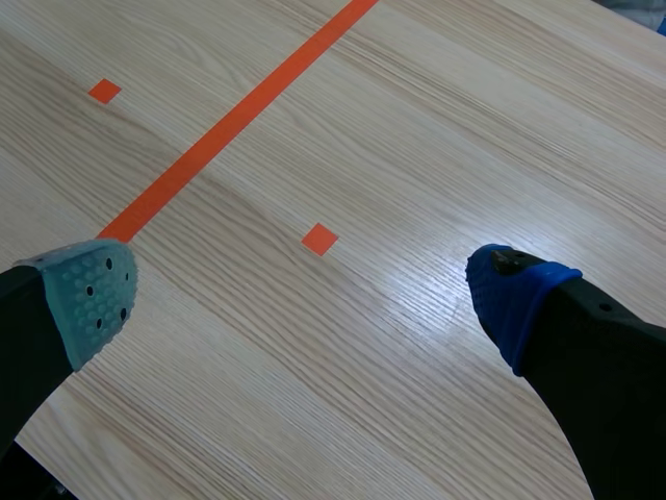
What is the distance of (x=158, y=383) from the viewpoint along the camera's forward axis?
25.1 cm

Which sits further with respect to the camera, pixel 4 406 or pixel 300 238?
pixel 300 238

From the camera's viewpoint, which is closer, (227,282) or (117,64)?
(227,282)

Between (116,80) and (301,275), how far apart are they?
22.8 centimetres

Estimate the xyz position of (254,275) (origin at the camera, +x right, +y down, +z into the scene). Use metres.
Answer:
(-0.059, 0.019, 0.284)

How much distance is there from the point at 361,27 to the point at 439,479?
379 mm

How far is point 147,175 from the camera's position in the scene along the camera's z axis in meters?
0.304

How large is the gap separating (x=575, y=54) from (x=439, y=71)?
0.487ft

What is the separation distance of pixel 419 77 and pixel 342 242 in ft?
0.589

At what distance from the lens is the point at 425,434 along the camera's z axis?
25.5cm

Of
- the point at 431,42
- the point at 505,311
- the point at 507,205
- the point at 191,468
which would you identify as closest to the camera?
the point at 505,311

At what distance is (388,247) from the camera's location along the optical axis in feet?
0.990

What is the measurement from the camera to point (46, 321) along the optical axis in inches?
3.23

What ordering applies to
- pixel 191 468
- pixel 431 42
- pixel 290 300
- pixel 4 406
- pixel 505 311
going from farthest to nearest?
pixel 431 42 > pixel 290 300 > pixel 191 468 > pixel 505 311 > pixel 4 406

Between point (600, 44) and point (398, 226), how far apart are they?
31.0 cm

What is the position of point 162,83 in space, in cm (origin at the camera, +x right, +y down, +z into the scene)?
(-14.8, -13.7, 33.7)

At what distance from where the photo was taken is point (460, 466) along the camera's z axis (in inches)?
9.86

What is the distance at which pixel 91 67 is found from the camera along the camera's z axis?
0.336 m

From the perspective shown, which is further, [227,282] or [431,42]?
[431,42]

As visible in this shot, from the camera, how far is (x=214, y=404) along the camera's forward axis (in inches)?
9.84

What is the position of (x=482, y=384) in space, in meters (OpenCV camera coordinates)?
(0.095, 0.092, 0.271)

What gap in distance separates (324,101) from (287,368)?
22.0 cm

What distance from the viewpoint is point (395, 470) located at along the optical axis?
24.6 cm
